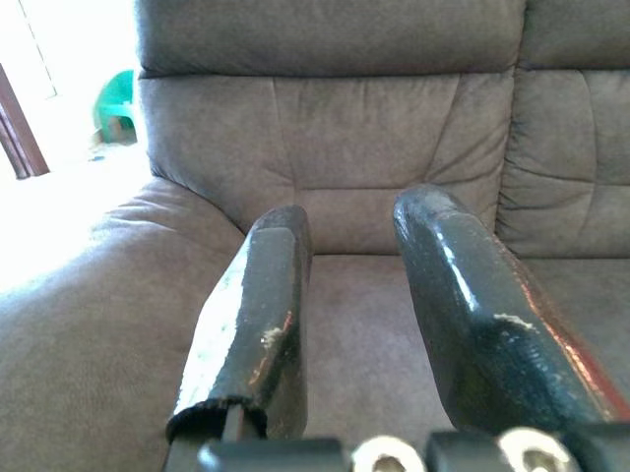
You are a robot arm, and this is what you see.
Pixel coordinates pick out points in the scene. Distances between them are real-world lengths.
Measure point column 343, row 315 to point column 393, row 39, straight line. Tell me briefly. That's roughly 17.1 inches.
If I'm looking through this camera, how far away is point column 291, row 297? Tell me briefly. That's 2.4 inches.
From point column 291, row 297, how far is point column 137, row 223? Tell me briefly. Best guess: 23.6 inches.
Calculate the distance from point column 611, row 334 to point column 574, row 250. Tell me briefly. ~8.1 inches
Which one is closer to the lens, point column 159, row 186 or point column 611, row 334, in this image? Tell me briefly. That would be point column 611, row 334.
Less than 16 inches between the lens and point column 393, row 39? No
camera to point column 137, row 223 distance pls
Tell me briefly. I'd say 23.6 inches.
